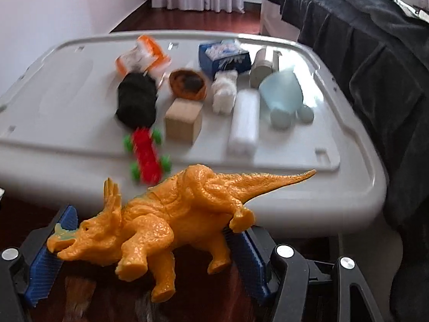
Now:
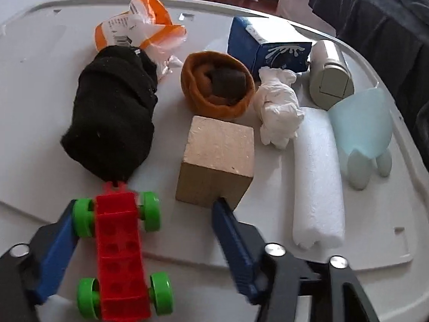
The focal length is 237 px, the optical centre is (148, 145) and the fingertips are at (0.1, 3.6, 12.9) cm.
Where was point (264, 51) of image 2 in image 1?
[216, 64]
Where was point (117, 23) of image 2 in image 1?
[129, 57]
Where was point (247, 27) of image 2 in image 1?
[206, 50]
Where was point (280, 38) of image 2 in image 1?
[226, 54]
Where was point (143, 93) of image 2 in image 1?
[150, 93]
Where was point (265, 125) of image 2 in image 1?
[214, 102]
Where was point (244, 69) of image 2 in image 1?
[201, 76]
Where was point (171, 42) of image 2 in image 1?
[162, 66]
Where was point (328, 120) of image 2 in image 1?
[257, 95]
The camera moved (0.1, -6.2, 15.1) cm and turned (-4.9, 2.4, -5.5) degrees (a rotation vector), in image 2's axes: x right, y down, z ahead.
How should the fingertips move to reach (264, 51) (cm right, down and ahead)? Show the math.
In image 1: (216, 64)
Lens distortion: too large to triangulate
Depth ≈ 18.2 cm
Right of the camera ≈ 10.3 cm
Down from the camera ≈ -8.4 cm
Offset = (right, down, depth) - fingertips = (10.3, -8.4, 18.2) - (0.1, 3.6, 12.9) = (10.2, -12.0, 5.3) cm
Between the fingers? no
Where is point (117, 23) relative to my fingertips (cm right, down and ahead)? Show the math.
In image 1: (129, 57)
Lens distortion: too large to triangulate
Depth ≈ 22.0 cm
Right of the camera ≈ -3.3 cm
Down from the camera ≈ -12.7 cm
Offset = (right, down, depth) - fingertips = (-3.3, -12.7, 22.0) - (0.1, 3.6, 12.9) = (-3.4, -16.3, 9.1) cm
Between the fingers? no
